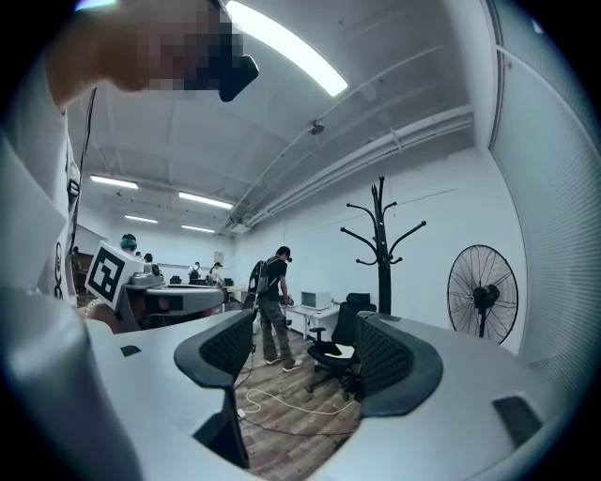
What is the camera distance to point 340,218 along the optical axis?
2323mm

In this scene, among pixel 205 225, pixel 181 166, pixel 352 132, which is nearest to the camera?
pixel 352 132

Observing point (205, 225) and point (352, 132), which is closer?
point (352, 132)

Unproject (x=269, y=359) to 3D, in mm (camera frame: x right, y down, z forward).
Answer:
(-461, 1654, 1629)

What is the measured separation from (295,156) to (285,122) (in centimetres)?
75.4

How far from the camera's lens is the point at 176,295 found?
0.13 meters

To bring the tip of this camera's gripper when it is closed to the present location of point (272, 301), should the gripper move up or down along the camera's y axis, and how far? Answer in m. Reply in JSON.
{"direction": "down", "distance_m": 0.667}

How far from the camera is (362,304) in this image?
169.6 centimetres

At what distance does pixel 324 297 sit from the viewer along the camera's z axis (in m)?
2.02

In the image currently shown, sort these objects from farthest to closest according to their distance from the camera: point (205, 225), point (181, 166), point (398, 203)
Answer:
point (205, 225)
point (181, 166)
point (398, 203)

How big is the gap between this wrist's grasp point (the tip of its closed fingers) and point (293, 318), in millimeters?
3079

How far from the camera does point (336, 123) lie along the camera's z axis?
70.12 inches

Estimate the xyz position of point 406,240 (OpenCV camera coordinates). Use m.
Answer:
(1.284, -0.030, 1.499)

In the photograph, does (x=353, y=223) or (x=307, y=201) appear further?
(x=307, y=201)

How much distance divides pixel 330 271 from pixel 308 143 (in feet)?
7.79

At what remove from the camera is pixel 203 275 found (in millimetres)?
5158

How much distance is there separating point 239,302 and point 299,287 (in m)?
3.56

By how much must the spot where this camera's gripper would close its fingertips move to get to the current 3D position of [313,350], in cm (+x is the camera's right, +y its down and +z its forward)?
(12.8, 109.2, 116.3)

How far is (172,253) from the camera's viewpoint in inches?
178.78

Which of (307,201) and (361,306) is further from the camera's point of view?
(307,201)

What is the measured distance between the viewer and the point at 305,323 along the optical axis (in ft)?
8.10

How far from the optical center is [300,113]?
5.902 ft

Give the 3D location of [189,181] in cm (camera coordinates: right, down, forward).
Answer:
(-302.0, -163.3, 301.8)

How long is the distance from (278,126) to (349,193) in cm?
170.2

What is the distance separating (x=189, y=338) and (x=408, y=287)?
1.94 meters

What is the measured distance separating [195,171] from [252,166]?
4.750 ft

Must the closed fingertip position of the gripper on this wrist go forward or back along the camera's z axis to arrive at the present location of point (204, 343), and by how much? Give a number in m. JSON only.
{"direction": "back", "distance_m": 0.060}
